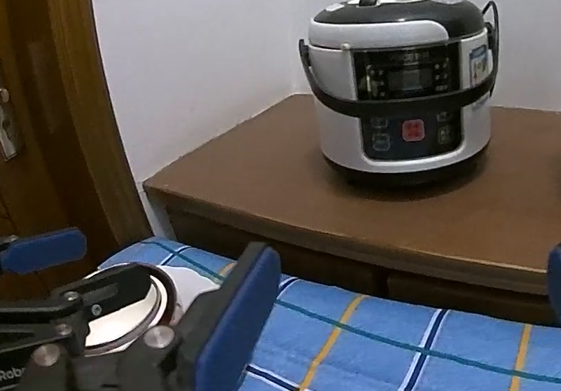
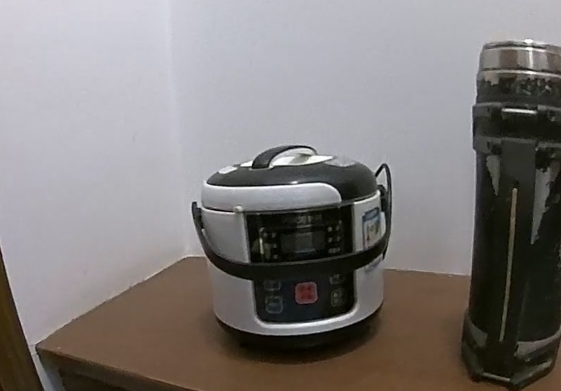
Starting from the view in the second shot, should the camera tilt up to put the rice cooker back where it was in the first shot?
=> No.
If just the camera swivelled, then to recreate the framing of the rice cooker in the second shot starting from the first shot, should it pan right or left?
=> Right.
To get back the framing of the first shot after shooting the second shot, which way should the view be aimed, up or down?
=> Down.
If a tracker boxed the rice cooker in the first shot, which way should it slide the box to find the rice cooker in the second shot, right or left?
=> Left.
